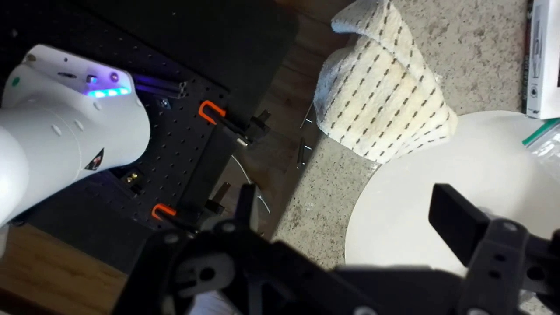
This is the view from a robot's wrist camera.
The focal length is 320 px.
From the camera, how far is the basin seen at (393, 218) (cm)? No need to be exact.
About 60cm
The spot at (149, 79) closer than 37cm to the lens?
No
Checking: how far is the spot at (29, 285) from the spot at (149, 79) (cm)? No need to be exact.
About 193cm
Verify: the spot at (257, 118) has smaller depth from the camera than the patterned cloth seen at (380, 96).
No
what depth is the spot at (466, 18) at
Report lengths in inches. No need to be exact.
About 16in
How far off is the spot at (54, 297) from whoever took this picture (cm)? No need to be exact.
About 178cm
